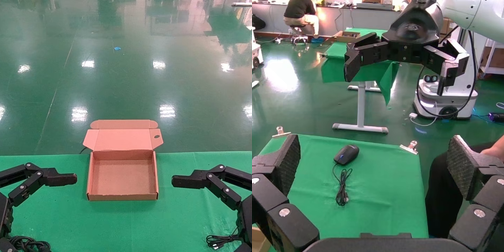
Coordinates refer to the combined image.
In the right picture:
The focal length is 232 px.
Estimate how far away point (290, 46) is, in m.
3.85
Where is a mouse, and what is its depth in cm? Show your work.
Position in the image: (346, 154)
Edge pixels: (338, 164), (355, 145)
Apparent span = √((355 - 338)² + (164 - 145)²) = 25 px
Real span ≈ 9.0 cm
Depth = focal length × real span / apparent span = 232 × 9.0 / 25 = 83.5 cm
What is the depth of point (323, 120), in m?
2.10
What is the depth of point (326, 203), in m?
0.64
